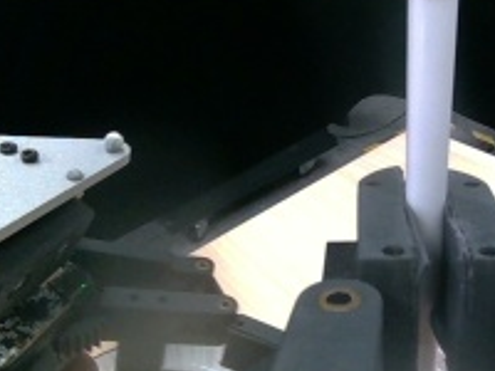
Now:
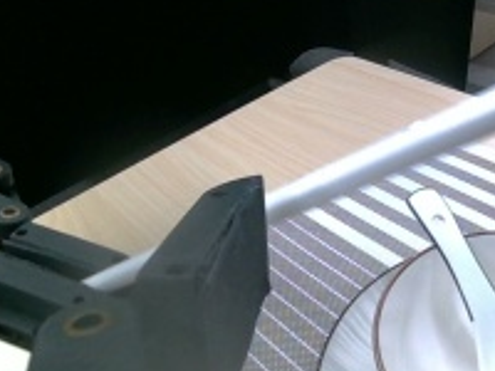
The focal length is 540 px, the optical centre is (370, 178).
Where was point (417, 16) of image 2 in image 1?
[475, 69]
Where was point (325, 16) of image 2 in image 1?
[384, 66]
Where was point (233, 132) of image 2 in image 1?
[314, 204]
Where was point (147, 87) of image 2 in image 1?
[215, 134]
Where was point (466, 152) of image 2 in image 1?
out of view
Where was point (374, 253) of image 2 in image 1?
hidden
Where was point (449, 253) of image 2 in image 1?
out of view
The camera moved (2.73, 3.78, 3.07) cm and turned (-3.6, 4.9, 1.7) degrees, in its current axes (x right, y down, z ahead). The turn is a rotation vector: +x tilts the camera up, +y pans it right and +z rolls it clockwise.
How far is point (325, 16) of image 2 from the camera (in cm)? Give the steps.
Same point in image 1: (384, 66)
Lens distortion: small
With the camera's turn undone = (384, 66) rotated by (3.6, -4.9, -1.7) degrees = (334, 30)
Shift in y = 30 − 16 = 14 px
Pixels from centre = 30 − 178 = -148 px
Depth = (focal length × move down − pixels from centre × move ahead) ÷ shift = (540 × 3.78 − (-148) × 3.07) ÷ 14 = (2041.2 − (-454.36)) ÷ 14 = 2495.56 ÷ 14 = 178.3 cm
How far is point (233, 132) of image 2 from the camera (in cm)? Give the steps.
Same point in image 1: (314, 204)
Lens distortion: small
With the camera's turn undone = (314, 204) rotated by (3.6, -4.9, -1.7) degrees = (267, 173)
Shift in y = 173 − 132 = 41 px
Pixels from centre = 173 − 178 = -5 px
Depth = (focal length × move down − pixels from centre × move ahead) ÷ shift = (540 × 3.78 − (-5) × 3.07) ÷ 41 = (2041.2 − (-15.35)) ÷ 41 = 2056.55 ÷ 41 = 50.2 cm
